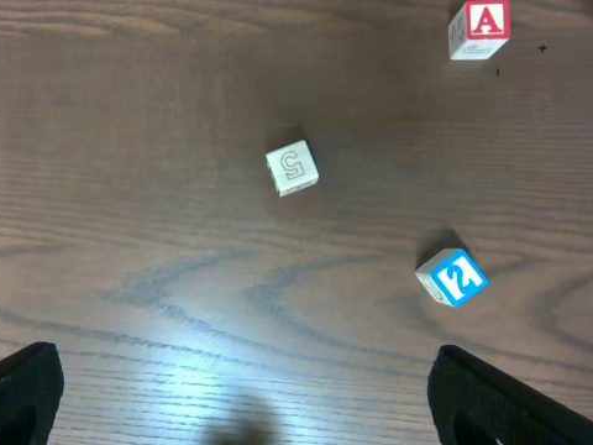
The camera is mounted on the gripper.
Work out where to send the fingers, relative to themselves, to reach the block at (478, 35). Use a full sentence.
From the current fingertip position, the block at (478, 35) is reached by moving 16.9cm right, 6.8cm up and 24.2cm forward.
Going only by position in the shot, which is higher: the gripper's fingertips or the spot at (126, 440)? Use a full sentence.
In the shot, the gripper's fingertips appear higher than the spot at (126, 440).
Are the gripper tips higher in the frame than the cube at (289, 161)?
No.
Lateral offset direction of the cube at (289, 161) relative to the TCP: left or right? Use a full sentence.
The cube at (289, 161) is positioned to the gripper's right.
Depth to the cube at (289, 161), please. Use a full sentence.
The estimated depth of the cube at (289, 161) from the camera is 28.7cm.
